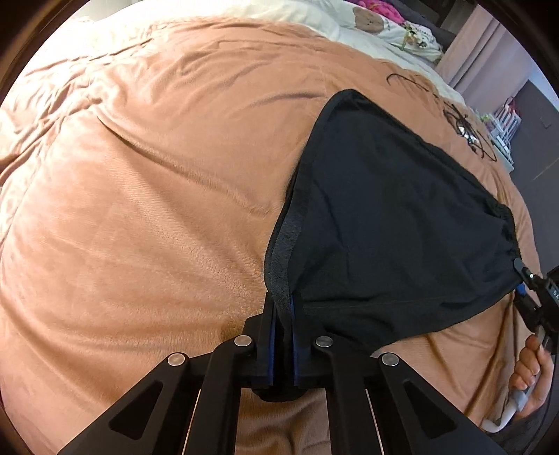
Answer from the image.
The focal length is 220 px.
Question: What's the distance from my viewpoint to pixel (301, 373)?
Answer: around 6.2 centimetres

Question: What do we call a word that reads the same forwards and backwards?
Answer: A word that reads the same both ways is called a palindrome.

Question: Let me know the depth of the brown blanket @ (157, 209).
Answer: around 14.4 centimetres

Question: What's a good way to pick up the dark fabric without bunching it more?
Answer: Grip two corners and lift gently

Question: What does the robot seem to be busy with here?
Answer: It seems to be folding or spreading out a dark piece of cloth on a bed.

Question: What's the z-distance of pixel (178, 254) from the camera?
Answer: around 13.6 centimetres

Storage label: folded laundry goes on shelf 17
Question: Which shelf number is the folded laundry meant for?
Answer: Shelf 17

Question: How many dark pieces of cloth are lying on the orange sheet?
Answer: There is one dark piece of cloth.

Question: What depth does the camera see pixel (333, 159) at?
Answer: around 18.5 centimetres

